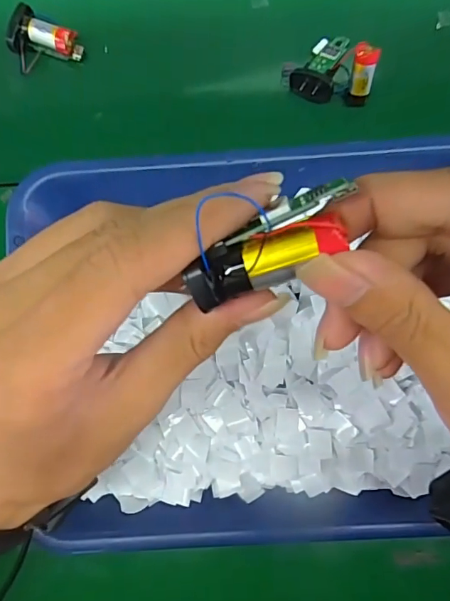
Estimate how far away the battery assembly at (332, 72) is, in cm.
31.5
